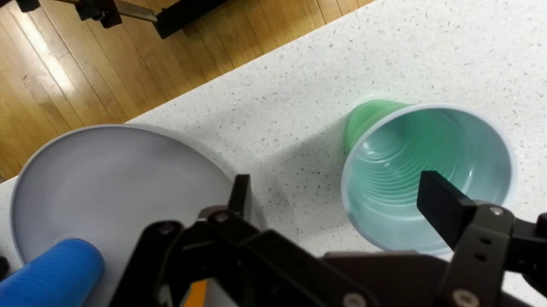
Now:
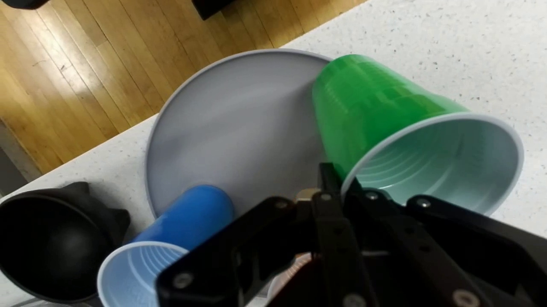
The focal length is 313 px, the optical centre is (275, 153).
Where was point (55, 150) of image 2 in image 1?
[17, 158]
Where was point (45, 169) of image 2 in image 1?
[6, 176]
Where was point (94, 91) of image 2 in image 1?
[56, 102]
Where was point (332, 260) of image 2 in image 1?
on the gripper
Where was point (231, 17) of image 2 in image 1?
[192, 36]
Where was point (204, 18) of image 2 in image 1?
[163, 37]
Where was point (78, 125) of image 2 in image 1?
[40, 134]
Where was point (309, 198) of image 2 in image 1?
on the gripper
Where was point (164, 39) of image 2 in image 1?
[126, 54]
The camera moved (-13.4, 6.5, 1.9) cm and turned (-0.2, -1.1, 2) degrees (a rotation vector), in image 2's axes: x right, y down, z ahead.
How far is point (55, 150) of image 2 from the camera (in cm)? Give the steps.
Same point in image 1: (17, 158)
Lens distortion: small
With the camera's turn undone = (17, 158) rotated by (0.2, 1.1, -2) degrees = (27, 166)
Parallax in x = 27 − 55 = -28 px
Pixels from centre = 27 − 275 = -248 px
Depth = (focal length × move right − pixels from centre × move ahead) / parallax = (313 × (-13.4) − (-248) × 1.9) / (-28) = (-4194.2 − (-471.2)) / (-28) = -3723 / (-28) = 133.0 cm
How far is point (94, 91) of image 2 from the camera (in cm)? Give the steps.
Same point in image 1: (56, 102)
Lens distortion: small
With the camera's turn undone = (56, 102) rotated by (0.2, 1.1, -2) degrees = (63, 109)
Parallax in x = 63 − 94 = -31 px
Pixels from centre = 63 − 275 = -212 px
Depth = (focal length × move right − pixels from centre × move ahead) / parallax = (313 × (-13.4) − (-212) × 1.9) / (-31) = (-4194.2 − (-402.8)) / (-31) = -3791.4 / (-31) = 122.3 cm
